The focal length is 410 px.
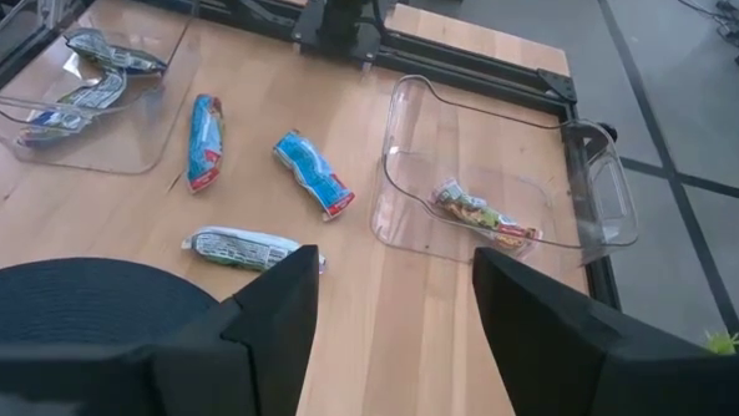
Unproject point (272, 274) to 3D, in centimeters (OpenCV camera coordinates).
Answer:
(-2.1, 1.5, 8.8)

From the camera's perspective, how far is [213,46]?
56.0 cm

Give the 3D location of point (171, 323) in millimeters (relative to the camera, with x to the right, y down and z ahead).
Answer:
(-172, 100, 345)

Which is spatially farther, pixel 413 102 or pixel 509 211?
pixel 413 102

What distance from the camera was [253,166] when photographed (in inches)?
18.23

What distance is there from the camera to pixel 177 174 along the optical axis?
43.4cm

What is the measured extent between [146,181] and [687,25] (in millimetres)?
3922

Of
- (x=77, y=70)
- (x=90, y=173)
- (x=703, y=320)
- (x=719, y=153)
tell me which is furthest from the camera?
(x=719, y=153)

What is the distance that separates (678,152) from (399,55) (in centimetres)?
217.8

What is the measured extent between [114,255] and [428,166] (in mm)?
364

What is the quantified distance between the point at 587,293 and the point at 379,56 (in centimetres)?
42.1

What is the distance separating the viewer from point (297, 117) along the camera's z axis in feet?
1.703

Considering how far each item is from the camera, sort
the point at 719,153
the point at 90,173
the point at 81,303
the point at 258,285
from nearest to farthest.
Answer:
the point at 258,285
the point at 81,303
the point at 90,173
the point at 719,153

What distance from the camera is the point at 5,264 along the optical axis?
34.4cm

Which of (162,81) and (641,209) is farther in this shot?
(641,209)

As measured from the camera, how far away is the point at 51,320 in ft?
1.068

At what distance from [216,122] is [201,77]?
4.18 inches

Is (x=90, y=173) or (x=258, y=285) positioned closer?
(x=258, y=285)

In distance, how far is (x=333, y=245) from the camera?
16.88 inches

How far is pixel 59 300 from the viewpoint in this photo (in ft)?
1.099

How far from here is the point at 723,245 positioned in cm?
180.0

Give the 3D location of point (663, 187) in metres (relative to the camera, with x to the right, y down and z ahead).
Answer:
(1.390, -0.097, 1.944)

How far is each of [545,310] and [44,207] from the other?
465 millimetres
